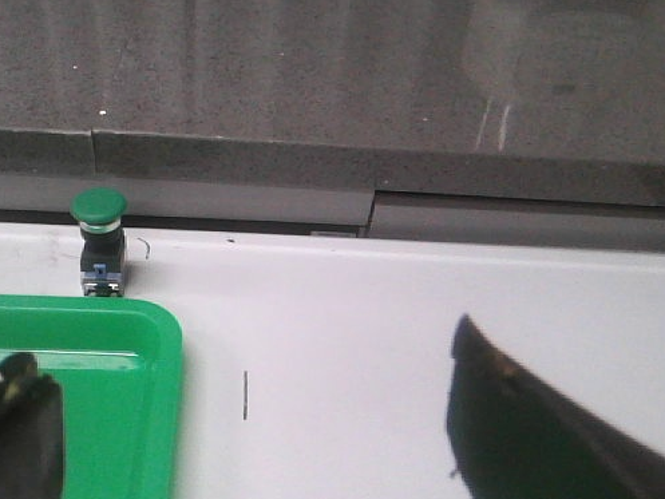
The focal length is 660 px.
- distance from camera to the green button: 45cm
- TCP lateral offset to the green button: Left: 10cm
